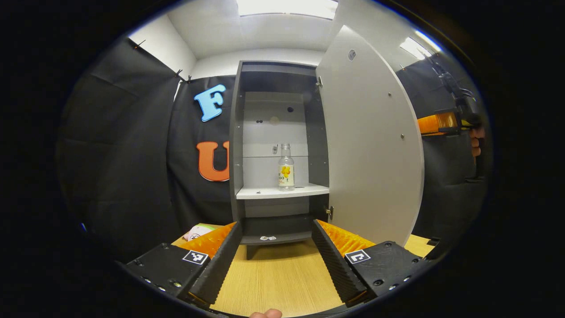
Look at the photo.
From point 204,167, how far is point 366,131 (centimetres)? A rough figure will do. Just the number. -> 89
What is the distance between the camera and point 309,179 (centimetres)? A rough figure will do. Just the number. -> 74
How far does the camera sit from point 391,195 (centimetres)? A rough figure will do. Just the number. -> 23
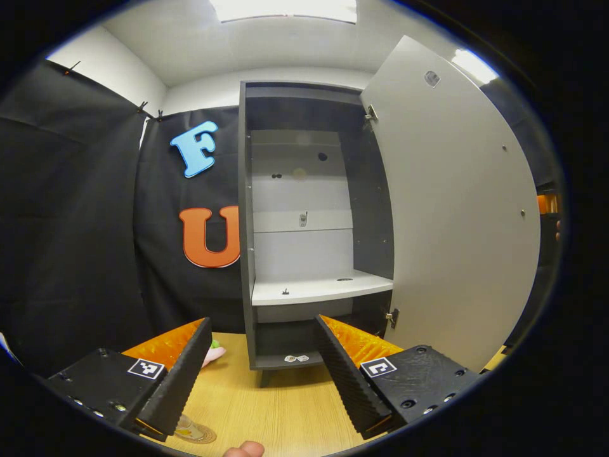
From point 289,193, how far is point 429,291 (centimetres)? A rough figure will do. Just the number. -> 53
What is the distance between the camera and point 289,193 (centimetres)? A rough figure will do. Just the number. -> 68
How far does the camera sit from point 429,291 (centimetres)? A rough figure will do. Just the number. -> 32
